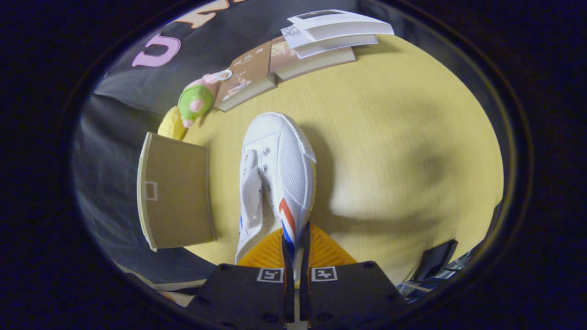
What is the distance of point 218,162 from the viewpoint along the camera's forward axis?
0.321 metres

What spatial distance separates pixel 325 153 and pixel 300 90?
14.7 centimetres

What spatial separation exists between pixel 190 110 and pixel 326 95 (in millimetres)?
381

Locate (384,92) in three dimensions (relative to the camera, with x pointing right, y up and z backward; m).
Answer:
(0.130, 0.133, -0.167)

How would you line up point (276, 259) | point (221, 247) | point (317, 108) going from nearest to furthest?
1. point (276, 259)
2. point (317, 108)
3. point (221, 247)

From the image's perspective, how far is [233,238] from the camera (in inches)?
10.82

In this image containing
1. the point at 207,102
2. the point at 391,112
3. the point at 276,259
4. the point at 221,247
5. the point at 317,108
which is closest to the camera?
the point at 276,259

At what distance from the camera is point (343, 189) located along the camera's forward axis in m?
0.191

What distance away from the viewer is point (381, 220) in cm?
16.2

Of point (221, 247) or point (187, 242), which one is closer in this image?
point (187, 242)

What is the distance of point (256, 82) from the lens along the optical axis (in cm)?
24.7

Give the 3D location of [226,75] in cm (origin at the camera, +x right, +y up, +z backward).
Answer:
(-20.5, 31.4, -31.2)

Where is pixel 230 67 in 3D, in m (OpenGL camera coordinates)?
(-0.215, 0.384, -0.334)

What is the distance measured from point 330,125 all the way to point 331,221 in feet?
0.511

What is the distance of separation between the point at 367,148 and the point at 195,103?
1.395ft

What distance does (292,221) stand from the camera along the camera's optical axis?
0.384ft

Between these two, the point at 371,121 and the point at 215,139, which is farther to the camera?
the point at 215,139

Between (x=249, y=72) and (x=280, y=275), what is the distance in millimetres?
407

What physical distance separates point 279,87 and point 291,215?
0.906ft

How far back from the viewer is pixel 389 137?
6.52 inches

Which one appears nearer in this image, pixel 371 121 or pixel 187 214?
pixel 371 121

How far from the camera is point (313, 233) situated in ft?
0.403

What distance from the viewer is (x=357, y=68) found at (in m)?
0.188
